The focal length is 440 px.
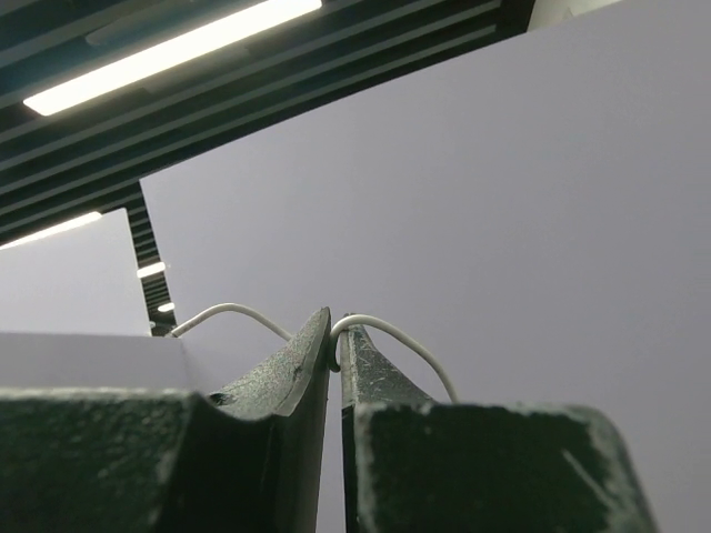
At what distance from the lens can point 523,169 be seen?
0.677 metres

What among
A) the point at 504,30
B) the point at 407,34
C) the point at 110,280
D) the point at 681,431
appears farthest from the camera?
the point at 504,30

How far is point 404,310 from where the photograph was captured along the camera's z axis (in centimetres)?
68.9

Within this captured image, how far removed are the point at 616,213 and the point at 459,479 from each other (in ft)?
2.420

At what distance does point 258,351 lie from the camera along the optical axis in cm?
73.1

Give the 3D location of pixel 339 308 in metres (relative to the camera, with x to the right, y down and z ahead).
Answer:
(-0.024, 0.063, 0.707)

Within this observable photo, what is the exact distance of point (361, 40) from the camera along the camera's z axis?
1.697 m

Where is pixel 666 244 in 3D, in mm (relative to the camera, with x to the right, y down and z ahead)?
(462, -36, 636)

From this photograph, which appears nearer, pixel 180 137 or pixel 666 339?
pixel 666 339

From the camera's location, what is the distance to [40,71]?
1489 mm

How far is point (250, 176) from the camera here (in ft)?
2.470

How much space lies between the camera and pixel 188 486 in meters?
0.031

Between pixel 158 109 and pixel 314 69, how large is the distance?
64.1 centimetres

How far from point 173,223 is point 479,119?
552 mm

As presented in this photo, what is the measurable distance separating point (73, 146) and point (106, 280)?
4.443ft

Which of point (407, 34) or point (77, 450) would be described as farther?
point (407, 34)

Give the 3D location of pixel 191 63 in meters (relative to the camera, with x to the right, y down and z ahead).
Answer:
(-0.607, -0.768, 1.611)

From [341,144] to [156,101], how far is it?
4.243 ft

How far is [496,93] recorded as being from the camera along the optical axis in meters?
0.694

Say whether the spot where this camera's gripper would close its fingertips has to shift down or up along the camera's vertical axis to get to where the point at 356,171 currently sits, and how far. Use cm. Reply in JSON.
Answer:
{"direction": "up", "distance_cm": 18.0}

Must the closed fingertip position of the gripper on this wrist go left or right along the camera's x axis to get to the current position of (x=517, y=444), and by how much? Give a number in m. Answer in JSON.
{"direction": "right", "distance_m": 0.018}

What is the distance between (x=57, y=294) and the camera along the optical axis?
87.3 cm

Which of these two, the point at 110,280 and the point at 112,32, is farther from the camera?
the point at 112,32

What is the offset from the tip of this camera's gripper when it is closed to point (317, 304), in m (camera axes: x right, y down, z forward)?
(-0.054, 0.040, 0.565)

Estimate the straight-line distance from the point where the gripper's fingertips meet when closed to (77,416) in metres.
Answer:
0.117

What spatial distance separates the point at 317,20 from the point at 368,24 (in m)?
0.191

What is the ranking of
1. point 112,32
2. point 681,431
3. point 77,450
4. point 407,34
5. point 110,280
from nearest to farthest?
point 77,450 → point 681,431 → point 110,280 → point 112,32 → point 407,34
